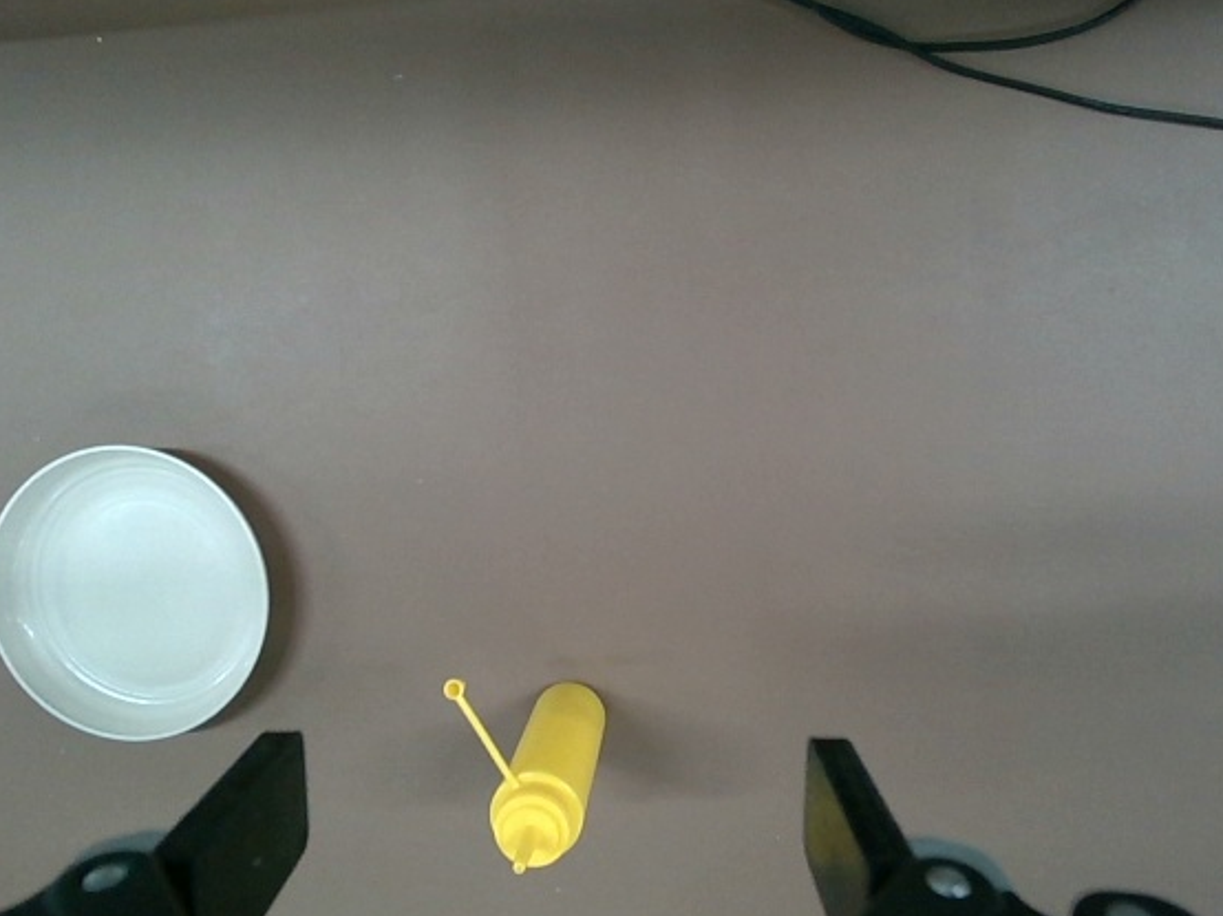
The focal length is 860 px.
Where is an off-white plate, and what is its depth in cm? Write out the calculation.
Position in the image: (124, 568)
Endpoints: (21, 488), (230, 697)
Size in the image = √((230 − 21)² + (697 − 488)²) = 296 px
Physical size ≈ 19.6 cm
Depth = focal length × physical size ÷ size in the image = 860 × 19.6 ÷ 296 = 56.9 cm
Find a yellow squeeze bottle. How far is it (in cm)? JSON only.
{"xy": [541, 795], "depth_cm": 41.7}
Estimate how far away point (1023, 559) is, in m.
0.532
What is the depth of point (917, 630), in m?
0.541
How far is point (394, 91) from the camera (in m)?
0.546
